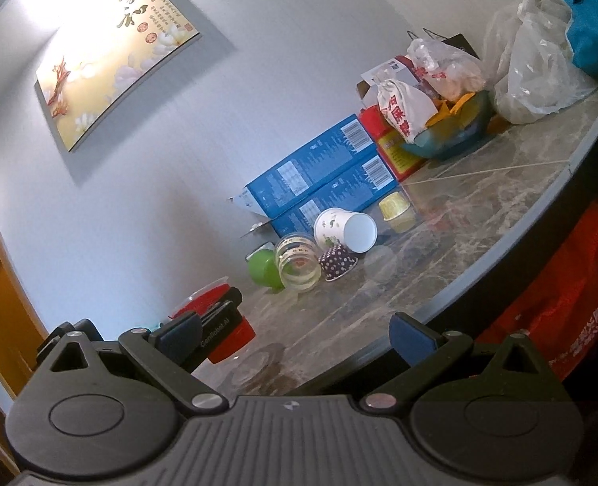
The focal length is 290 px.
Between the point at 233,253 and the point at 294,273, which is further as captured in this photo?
the point at 233,253

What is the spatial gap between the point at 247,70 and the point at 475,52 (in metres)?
0.772

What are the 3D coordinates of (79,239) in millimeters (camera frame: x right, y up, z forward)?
(-843, 15, 909)

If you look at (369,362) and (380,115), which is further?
(380,115)

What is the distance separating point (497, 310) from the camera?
175 millimetres

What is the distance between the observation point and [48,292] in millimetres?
929

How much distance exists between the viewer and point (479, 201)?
10.33 inches

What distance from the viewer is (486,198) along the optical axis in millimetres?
255

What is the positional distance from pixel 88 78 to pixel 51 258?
2.457 ft

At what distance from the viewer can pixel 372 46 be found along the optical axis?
34.07 inches

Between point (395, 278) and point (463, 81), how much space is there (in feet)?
1.456

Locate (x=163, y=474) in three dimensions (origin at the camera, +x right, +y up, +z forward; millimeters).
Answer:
(-21, -37, 33)

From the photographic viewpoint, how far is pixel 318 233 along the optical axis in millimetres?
424

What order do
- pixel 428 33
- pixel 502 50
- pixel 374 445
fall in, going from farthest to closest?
pixel 428 33 → pixel 502 50 → pixel 374 445

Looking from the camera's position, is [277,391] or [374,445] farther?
[277,391]

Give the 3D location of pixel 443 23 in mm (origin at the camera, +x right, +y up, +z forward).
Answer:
(491, 736, 699)

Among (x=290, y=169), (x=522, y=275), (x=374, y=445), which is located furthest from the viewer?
(x=290, y=169)

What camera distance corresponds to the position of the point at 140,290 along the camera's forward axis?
3.086 ft

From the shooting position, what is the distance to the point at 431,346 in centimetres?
9.1

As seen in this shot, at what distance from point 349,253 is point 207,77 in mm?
846

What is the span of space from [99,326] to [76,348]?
46.72 inches

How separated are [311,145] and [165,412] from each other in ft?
2.149

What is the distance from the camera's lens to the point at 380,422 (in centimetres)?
4.9
